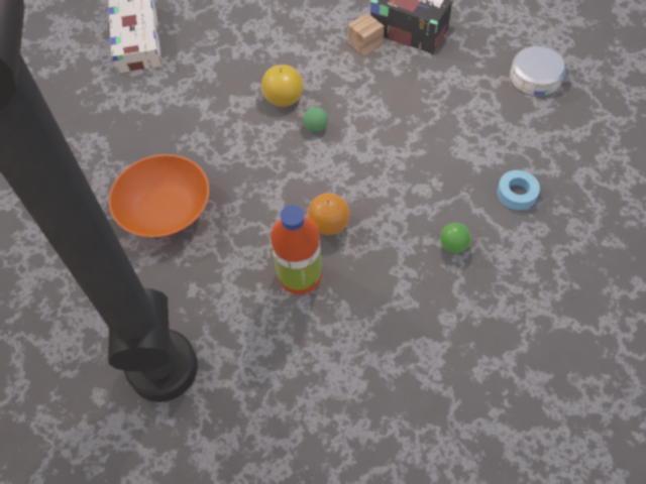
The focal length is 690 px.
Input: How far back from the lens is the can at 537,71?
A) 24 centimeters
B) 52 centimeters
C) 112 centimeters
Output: C
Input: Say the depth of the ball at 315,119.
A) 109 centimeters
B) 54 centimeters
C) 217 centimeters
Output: A
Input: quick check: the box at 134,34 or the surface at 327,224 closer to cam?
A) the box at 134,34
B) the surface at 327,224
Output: B
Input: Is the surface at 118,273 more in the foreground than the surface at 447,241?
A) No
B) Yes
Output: B
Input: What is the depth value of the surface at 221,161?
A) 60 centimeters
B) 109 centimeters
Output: B
